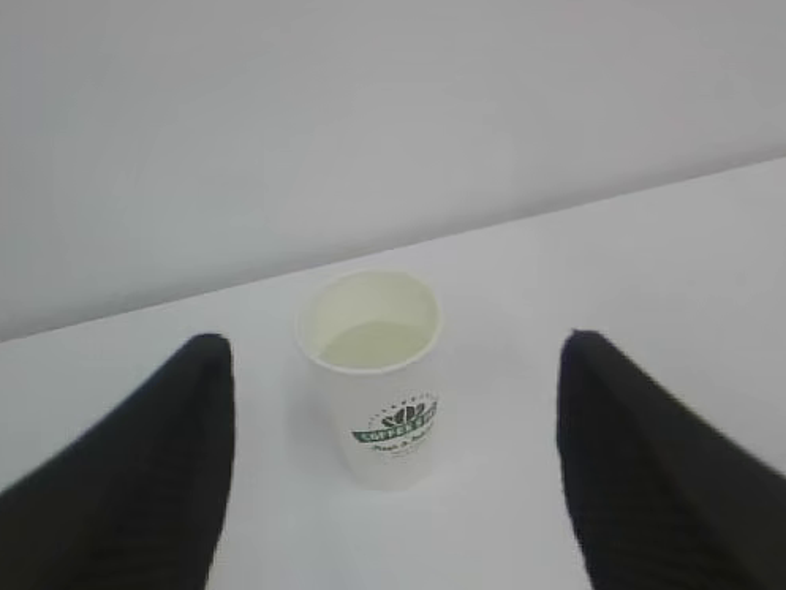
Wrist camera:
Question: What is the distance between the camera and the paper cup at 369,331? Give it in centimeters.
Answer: About 47.5 cm from the camera.

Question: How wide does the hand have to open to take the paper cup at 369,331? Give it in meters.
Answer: Close to 0.066 m.

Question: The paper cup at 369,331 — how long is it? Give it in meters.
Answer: Roughly 0.127 m at its longest.

